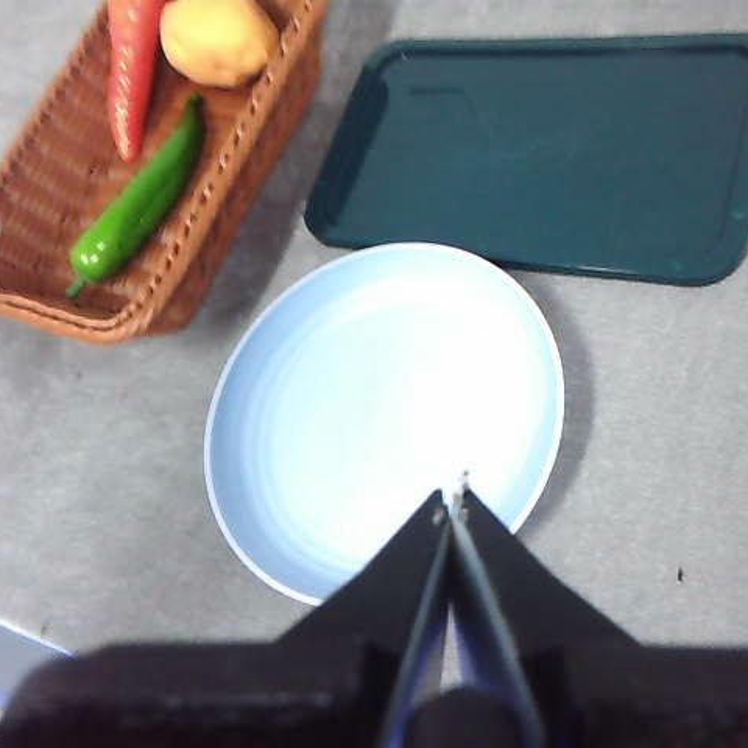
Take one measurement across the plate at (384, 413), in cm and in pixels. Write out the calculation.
Actual size ≈ 19.8 cm
Edges: (205, 475), (557, 347)
Size in pixels = √((557 - 205)² + (475 - 347)²) = 375 px
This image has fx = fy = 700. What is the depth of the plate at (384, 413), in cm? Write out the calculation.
Depth = focal length · actual size / size in pixels = 700 · 19.8 / 375 = 37.0 cm
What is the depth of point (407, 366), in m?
0.40
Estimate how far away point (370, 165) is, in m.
0.46
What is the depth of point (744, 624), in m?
0.30
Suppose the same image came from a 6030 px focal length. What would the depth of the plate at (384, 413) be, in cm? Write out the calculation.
Depth = focal length · actual size / size in pixels = 6030 · 19.8 / 375 = 318.4 cm
